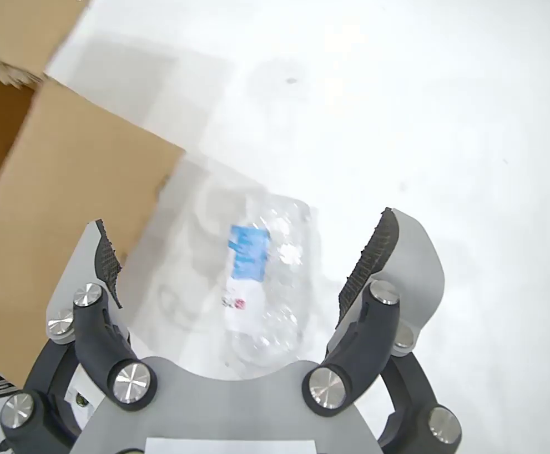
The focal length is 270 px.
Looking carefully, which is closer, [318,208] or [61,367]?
[61,367]

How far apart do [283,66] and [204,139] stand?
0.406 feet

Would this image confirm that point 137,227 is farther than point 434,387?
No

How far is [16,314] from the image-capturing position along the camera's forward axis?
180 millimetres

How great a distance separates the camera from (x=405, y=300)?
0.085 meters

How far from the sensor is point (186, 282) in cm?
29.7

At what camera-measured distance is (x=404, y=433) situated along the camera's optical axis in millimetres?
72

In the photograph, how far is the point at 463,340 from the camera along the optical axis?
23.1 centimetres

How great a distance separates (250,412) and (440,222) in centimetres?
23.6

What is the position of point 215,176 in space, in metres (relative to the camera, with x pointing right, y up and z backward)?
(-0.073, 0.056, -0.299)

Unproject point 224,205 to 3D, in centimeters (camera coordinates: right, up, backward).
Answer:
(-6.0, 2.2, -29.3)

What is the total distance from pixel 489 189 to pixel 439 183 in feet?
0.122

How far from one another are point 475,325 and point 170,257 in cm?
29.5

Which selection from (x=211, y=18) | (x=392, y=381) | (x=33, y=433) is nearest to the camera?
(x=33, y=433)

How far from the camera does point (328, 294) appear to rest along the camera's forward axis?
10.19 inches

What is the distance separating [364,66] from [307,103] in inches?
2.65

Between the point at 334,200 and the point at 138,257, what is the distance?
24.1 centimetres

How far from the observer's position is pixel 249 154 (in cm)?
29.0

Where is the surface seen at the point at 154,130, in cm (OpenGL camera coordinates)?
(-16.2, 12.5, -32.6)

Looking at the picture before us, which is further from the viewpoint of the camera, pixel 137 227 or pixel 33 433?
pixel 137 227

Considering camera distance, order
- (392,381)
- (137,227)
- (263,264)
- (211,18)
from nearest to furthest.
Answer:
(392,381), (137,227), (263,264), (211,18)

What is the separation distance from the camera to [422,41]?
255mm

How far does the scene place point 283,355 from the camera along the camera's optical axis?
26.5 cm
